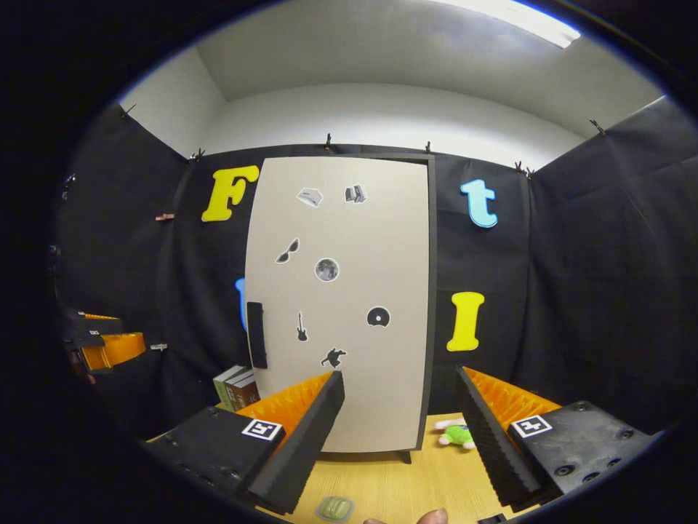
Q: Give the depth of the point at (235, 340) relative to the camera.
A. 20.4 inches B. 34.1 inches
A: B
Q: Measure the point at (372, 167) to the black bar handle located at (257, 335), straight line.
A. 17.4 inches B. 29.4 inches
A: A
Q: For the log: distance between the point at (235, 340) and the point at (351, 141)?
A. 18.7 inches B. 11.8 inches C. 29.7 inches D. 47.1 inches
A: D
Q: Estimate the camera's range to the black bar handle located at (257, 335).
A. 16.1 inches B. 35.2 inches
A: A
